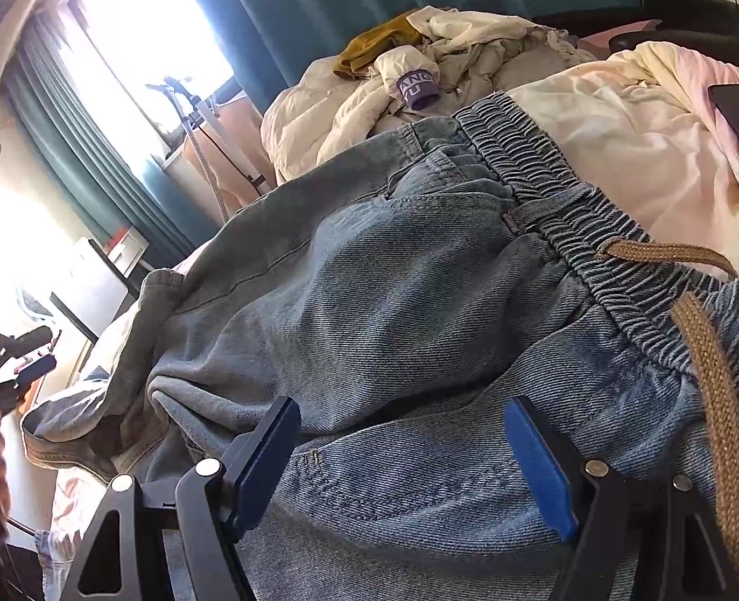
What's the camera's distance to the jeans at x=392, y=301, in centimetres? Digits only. 15.5
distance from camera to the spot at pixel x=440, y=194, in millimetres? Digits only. 168
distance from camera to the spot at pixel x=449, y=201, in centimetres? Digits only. 16.5
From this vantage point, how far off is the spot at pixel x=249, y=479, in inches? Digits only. 2.8
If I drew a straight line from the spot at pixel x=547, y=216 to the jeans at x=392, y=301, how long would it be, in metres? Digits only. 0.093
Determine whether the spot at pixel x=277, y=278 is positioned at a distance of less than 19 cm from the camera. No
